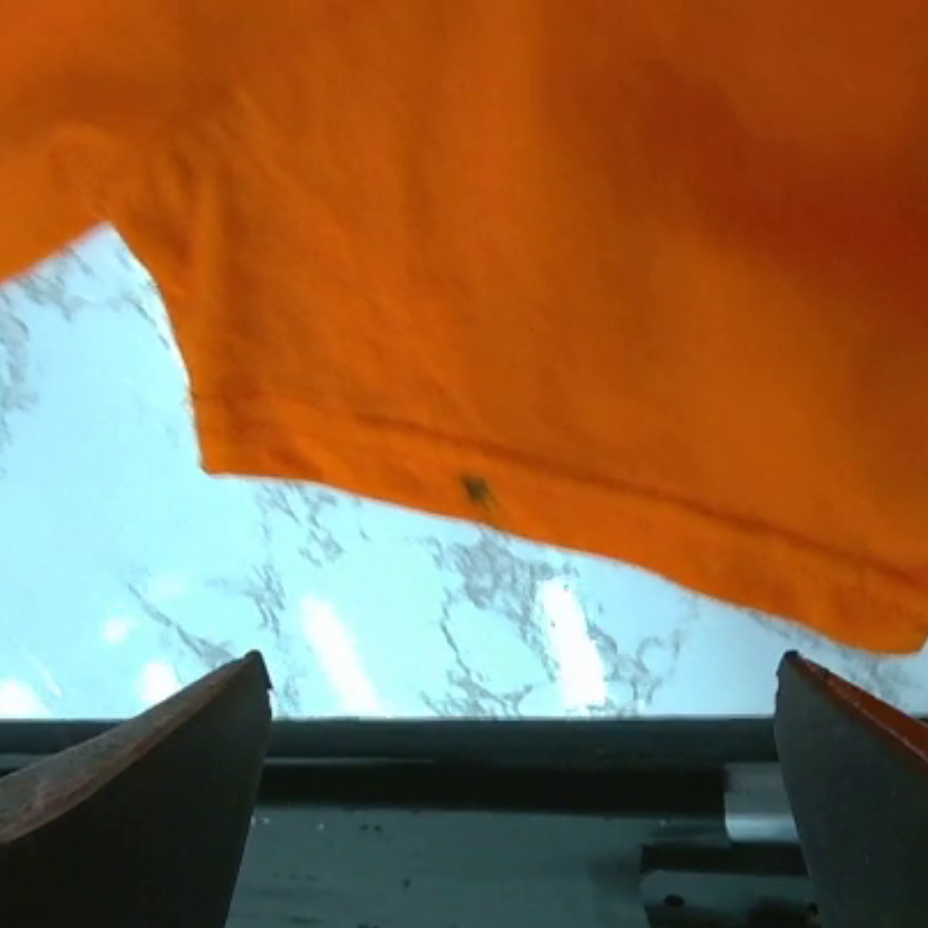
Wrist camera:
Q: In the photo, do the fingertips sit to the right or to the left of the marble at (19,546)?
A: right
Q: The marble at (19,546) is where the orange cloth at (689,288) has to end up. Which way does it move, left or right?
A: left
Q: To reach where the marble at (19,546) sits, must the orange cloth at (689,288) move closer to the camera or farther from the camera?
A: farther
